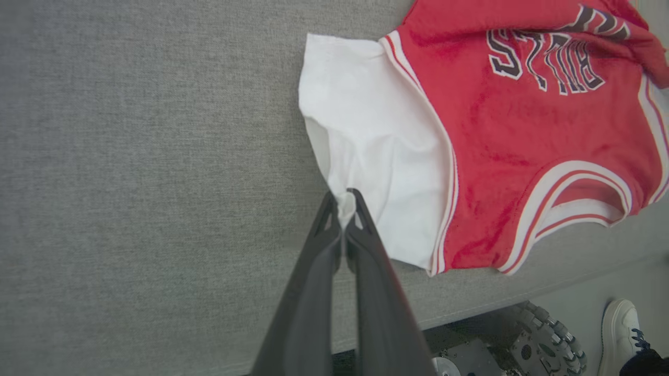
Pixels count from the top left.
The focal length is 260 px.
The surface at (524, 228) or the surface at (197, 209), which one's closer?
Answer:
I'd say the surface at (197, 209).
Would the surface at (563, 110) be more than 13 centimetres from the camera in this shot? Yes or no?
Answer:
Yes.
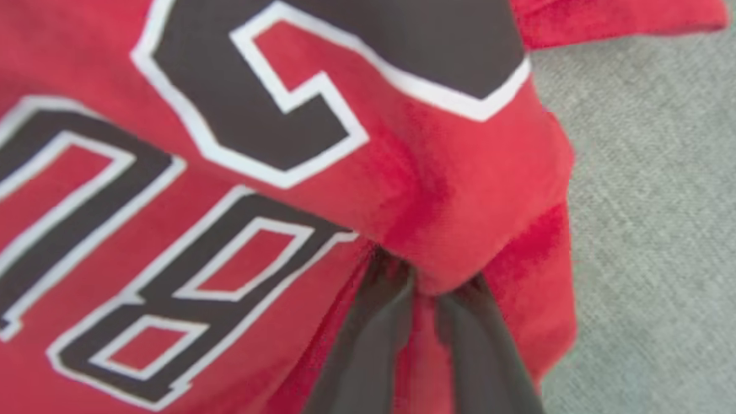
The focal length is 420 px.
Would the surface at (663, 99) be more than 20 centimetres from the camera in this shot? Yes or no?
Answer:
No.
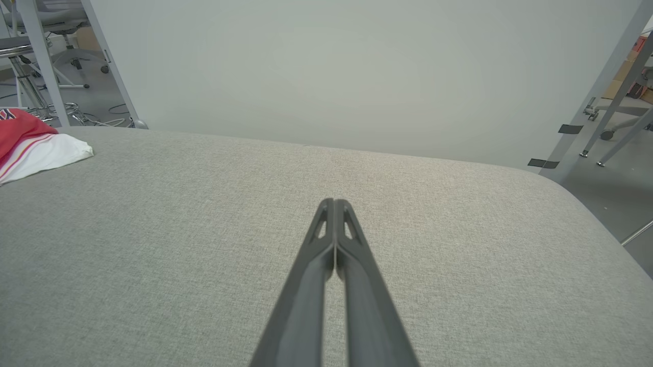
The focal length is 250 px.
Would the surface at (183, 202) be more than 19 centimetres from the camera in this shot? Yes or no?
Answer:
Yes.
